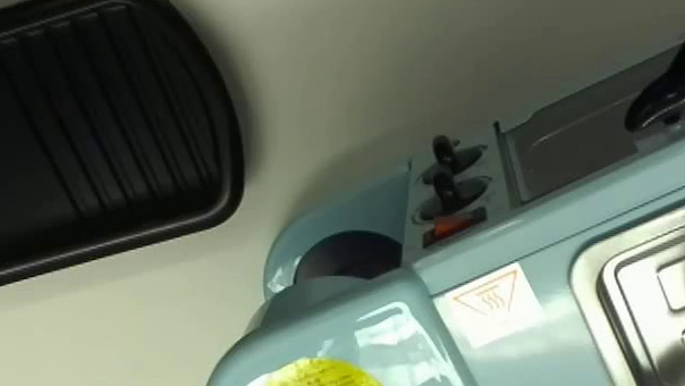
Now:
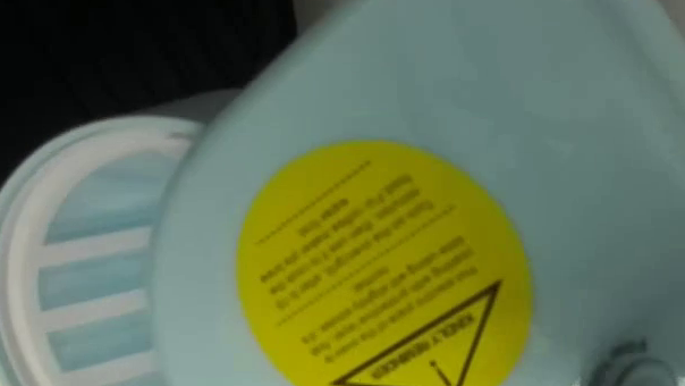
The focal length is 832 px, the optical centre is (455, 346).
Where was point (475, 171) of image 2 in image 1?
[379, 379]
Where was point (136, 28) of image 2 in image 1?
[121, 149]
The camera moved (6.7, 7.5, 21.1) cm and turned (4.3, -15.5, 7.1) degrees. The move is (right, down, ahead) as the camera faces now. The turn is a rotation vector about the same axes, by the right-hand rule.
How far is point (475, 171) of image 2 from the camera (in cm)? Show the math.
In image 1: (379, 379)
Lens distortion: small
With the camera's turn undone = (379, 379) rotated by (-4.3, 15.5, -7.1) degrees = (614, 438)
Shift in y = 438 - 171 = 267 px
Pixels from centre = 438 - 346 = 92 px
Depth = (focal length * move down - pixels from centre * move ahead) / shift = (832 * 7.5 - 92 * 21.1) / 267 = (6240 - 1941.2) / 267 = 4298.8 / 267 = 16.1 cm
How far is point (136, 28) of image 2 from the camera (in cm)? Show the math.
In image 1: (121, 149)
Lens distortion: small
With the camera's turn undone = (121, 149) rotated by (-4.3, 15.5, -7.1) degrees = (348, 251)
Shift in y = 251 - 28 = 223 px
Pixels from centre = 251 - 346 = -95 px
Depth = (focal length * move down - pixels from centre * move ahead) / shift = (832 * 7.5 - (-95) * 21.1) / 223 = (6240 - (-2004.5)) / 223 = 8244.5 / 223 = 37.0 cm
